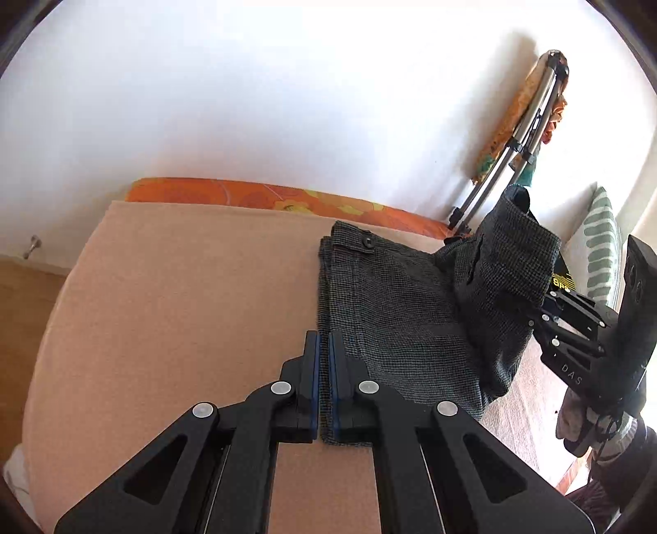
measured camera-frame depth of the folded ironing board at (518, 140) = 31 cm
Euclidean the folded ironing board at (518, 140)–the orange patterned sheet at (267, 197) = 46 cm
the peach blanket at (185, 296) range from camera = 23 cm
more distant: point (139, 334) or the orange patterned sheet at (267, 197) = the orange patterned sheet at (267, 197)
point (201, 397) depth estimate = 18 cm
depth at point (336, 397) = 8 cm
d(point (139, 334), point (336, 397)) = 21 cm
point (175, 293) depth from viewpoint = 23 cm
